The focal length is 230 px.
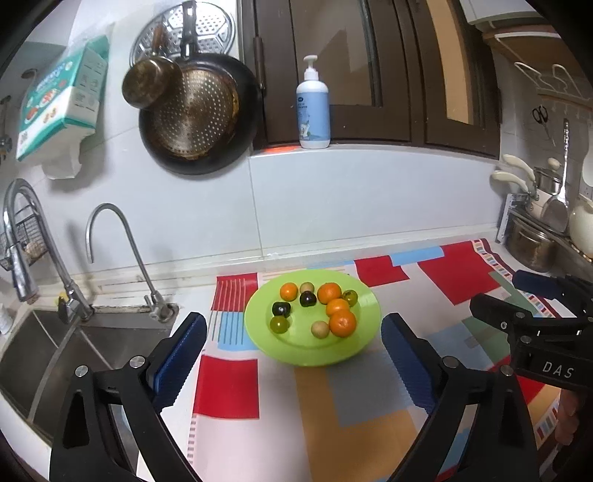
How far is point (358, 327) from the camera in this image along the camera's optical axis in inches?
12.58

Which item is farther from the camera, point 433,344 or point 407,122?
point 407,122

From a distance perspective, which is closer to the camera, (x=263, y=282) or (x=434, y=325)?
(x=434, y=325)

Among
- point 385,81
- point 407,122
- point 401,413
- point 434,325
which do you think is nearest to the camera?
point 401,413

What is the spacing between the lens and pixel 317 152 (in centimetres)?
37.8

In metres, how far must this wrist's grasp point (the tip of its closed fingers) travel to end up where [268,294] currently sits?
0.275

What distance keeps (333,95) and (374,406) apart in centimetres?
54.9

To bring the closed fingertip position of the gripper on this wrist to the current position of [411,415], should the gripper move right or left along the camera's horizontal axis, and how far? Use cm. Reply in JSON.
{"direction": "right", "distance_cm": 14.1}

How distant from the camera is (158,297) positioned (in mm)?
378

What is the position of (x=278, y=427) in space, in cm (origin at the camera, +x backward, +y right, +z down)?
(-20.4, -1.7, 20.2)

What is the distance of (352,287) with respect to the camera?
0.395 metres

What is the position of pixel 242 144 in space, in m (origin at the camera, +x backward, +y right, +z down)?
(-0.337, -0.084, -0.176)

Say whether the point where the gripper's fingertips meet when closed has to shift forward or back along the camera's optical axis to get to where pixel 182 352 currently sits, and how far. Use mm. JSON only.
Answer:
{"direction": "back", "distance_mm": 48}

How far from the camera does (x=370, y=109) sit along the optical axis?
40.2 cm

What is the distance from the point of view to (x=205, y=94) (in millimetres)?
266

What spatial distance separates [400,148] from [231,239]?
0.402 m

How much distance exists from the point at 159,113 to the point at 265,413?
45.5 cm

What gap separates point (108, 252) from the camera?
16.31 inches

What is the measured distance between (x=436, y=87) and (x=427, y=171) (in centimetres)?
24.3

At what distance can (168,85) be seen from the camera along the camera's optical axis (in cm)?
23.6

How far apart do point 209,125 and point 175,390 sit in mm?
346

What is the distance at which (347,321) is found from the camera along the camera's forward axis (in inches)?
11.96

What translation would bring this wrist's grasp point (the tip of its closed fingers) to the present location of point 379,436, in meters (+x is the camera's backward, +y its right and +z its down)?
(-0.048, 0.096, 0.172)

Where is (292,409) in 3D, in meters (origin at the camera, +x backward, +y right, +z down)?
(-0.225, -0.001, 0.189)

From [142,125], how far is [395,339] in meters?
0.435

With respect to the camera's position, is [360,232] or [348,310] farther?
[360,232]

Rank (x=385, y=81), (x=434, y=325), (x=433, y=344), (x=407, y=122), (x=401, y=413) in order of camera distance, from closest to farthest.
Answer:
(x=401, y=413), (x=433, y=344), (x=434, y=325), (x=385, y=81), (x=407, y=122)
